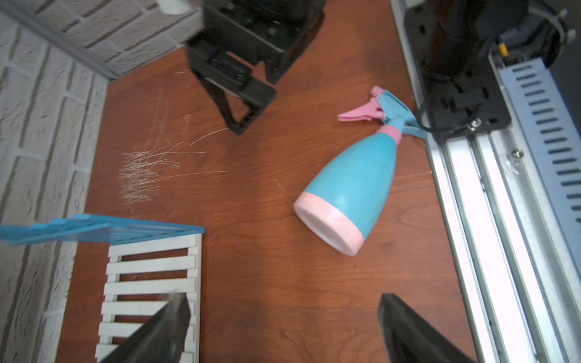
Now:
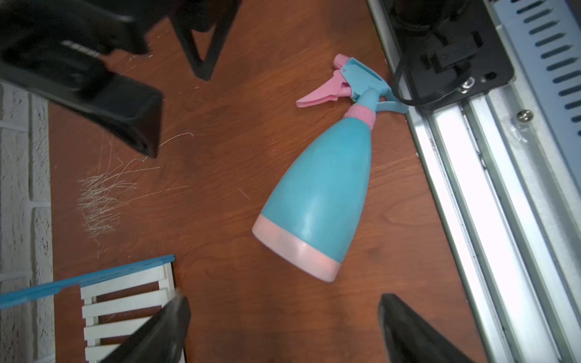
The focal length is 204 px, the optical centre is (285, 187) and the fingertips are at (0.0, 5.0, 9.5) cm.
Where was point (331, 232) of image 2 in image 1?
[361, 211]
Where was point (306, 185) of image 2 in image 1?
[343, 175]
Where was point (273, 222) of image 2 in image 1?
[317, 196]
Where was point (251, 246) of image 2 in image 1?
[279, 228]
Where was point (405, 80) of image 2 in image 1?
[427, 114]
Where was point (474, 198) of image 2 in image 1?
[473, 212]
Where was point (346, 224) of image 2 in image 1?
[373, 209]
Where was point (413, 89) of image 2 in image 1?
[433, 121]
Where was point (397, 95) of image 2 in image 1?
[420, 123]
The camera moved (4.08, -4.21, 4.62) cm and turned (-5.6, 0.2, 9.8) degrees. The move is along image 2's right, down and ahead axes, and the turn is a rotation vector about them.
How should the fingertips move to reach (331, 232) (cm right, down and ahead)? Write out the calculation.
In image 1: (361, 211)
Lens distortion: small
Without the rotation = (361, 211) rotated by (5.6, -0.2, -9.8) degrees = (361, 178)
Disparity in y = 178 - 232 = -54 px
Pixels from centre = 178 - 187 = -9 px
Depth = (focal length * move down - pixels from centre * move ahead) / disparity = (204 * (-4.21) - (-9) * 4.62) / (-54) = (-858.84 - (-41.58)) / (-54) = -817.26 / (-54) = 15.1 cm
Right of the camera: about 3.4 cm
Down from the camera: about 3.1 cm
Offset = (right, down, depth) - fingertips = (3.4, 3.1, 15.1) - (0.0, 5.0, 9.5) = (3.4, -1.9, 5.6) cm
Would the fingertips close on that exact spot? no
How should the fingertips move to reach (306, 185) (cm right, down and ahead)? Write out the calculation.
In image 1: (343, 175)
Lens distortion: small
Without the rotation = (343, 175) rotated by (5.6, -0.2, -9.8) degrees = (338, 145)
Disparity in y = 145 - 185 = -40 px
Pixels from centre = 145 - 187 = -42 px
Depth = (focal length * move down - pixels from centre * move ahead) / disparity = (204 * (-4.21) - (-42) * 4.62) / (-40) = (-858.84 - (-194.04)) / (-40) = -664.8 / (-40) = 16.6 cm
Right of the camera = (x - centre x) * depth / focal length = (306 - 285) * 16.6 / 204 = 1.7 cm
Down from the camera = (y - centre y) * depth / focal length = (185 - 187) * 16.6 / 204 = -0.2 cm
Offset = (right, down, depth) - fingertips = (1.7, -0.2, 16.6) - (0.0, 5.0, 9.5) = (1.7, -5.2, 7.1) cm
Would the fingertips close on that exact spot? no
